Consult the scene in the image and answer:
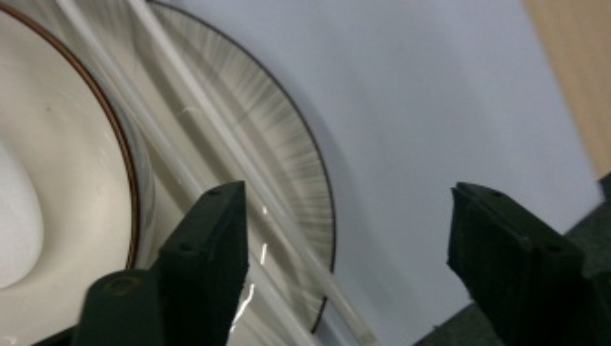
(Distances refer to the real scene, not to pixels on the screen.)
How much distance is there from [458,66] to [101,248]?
0.18 metres

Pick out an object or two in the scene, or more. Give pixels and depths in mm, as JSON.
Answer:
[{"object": "chopsticks", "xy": [241, 153], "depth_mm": 159}, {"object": "bowl", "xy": [66, 152], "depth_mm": 149}]

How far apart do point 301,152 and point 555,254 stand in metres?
0.10

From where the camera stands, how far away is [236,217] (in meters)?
0.09

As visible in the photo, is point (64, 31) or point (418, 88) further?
point (418, 88)

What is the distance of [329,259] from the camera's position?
0.16 metres

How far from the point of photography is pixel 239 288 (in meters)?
0.09

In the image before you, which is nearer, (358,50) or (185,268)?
(185,268)

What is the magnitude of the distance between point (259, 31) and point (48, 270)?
0.13 metres

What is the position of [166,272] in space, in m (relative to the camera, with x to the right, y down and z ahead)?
(-0.024, 0.017, 0.068)

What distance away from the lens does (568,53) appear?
22.5cm

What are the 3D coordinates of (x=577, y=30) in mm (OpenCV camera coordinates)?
(156, -82, 225)

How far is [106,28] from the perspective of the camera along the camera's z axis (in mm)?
145

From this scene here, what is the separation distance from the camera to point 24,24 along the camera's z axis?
0.10m

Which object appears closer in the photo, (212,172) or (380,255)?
(212,172)

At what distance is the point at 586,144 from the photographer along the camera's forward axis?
23.4 cm

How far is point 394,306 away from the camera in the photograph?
195 mm

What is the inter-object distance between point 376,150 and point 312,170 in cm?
4.7
